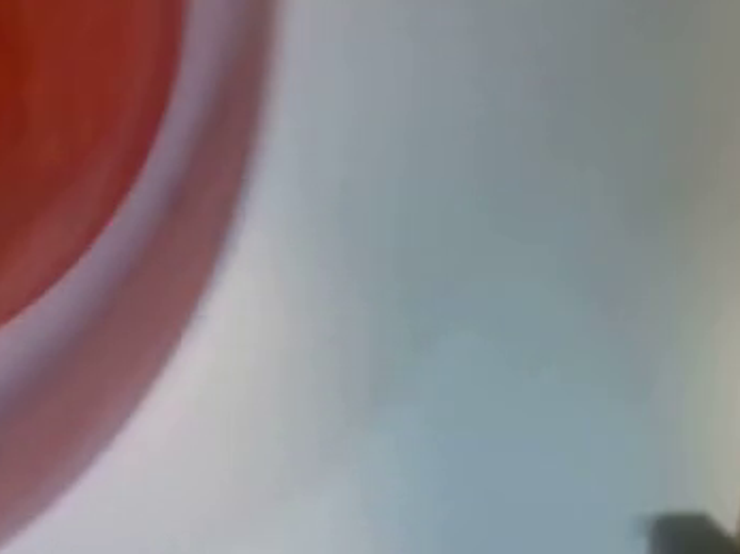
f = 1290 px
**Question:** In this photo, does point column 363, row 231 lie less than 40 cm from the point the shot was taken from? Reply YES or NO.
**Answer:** YES

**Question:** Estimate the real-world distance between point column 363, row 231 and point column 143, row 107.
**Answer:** About 3.4 cm

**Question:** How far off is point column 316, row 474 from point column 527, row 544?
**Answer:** About 3.3 cm

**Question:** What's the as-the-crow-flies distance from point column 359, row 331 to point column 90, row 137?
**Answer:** About 4.5 cm

